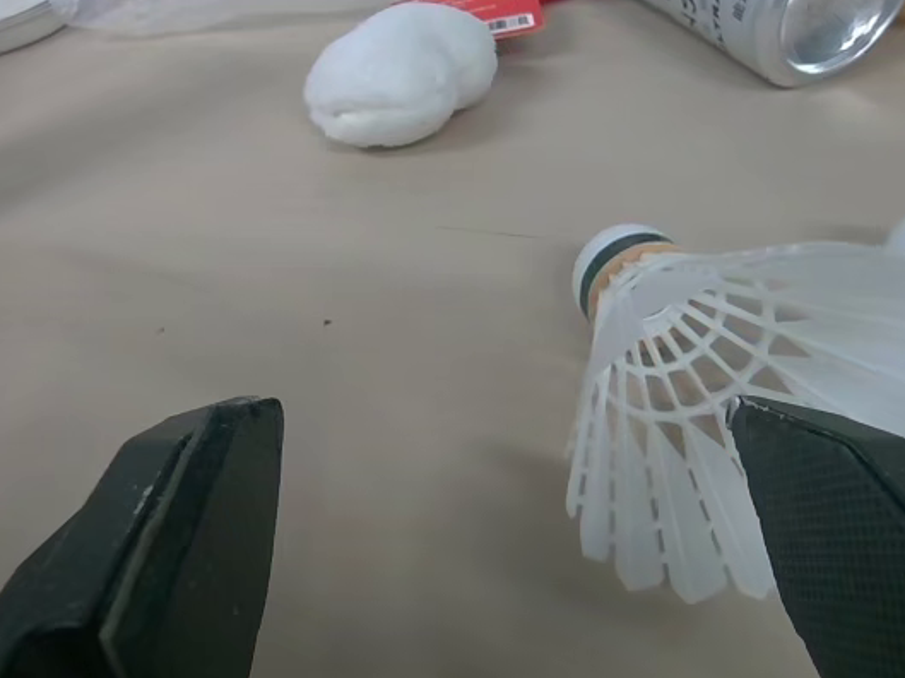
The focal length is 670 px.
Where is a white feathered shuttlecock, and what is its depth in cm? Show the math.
Location: (413, 64)
Endpoints: (322, 128), (482, 22)
Size in the image = √((482 - 322)² + (128 - 22)²) = 192 px
Real size ≈ 6.8 cm
Distance from the camera = focal length × real size / size in the image = 670 × 6.8 / 192 = 23.7 cm
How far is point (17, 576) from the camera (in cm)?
5.8
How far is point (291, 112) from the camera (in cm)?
26.7
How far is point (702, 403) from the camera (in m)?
0.142
